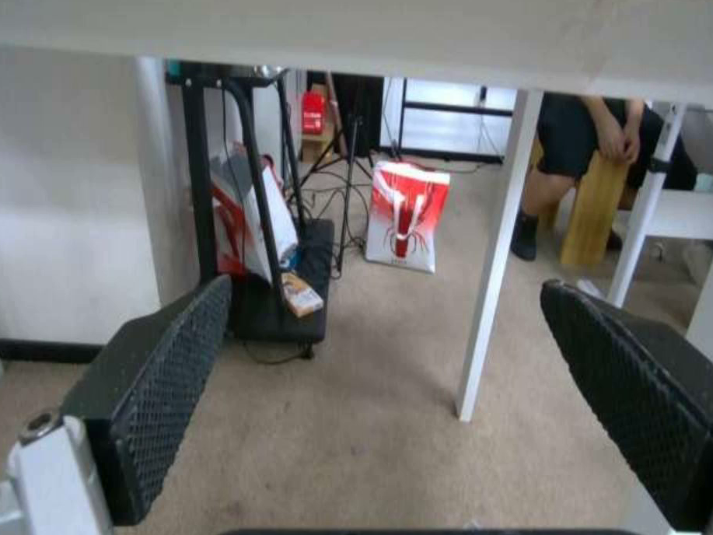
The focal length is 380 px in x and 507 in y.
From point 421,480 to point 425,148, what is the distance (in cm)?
237.4

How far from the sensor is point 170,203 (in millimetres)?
996

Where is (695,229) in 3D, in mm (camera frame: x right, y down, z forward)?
(1151, -98, 1263)

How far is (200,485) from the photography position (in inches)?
30.96

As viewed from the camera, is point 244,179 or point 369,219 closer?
point 244,179

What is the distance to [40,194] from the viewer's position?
2.797 ft

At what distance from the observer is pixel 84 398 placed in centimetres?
6.5

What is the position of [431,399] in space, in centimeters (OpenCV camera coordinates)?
(20.6, 27.2, 102.9)

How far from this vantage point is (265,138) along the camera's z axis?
1.579 meters

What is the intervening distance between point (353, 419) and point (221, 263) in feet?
2.085

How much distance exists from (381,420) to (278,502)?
304 mm

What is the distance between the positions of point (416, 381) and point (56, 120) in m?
1.000

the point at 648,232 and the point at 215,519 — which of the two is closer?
the point at 215,519

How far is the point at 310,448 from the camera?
2.900 feet

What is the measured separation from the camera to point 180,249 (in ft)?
3.525

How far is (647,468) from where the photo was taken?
8.2 centimetres

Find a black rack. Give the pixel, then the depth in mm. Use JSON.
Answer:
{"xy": [277, 309], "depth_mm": 1133}

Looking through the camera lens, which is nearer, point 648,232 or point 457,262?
point 648,232
